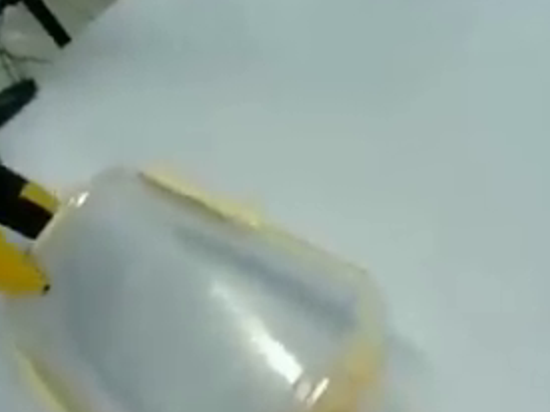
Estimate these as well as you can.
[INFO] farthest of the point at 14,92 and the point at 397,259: The point at 14,92
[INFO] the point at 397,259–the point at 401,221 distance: 23 millimetres
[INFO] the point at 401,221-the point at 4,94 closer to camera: The point at 401,221
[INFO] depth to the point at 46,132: 444 millimetres
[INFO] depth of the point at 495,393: 159 millimetres
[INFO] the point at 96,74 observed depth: 480 millimetres
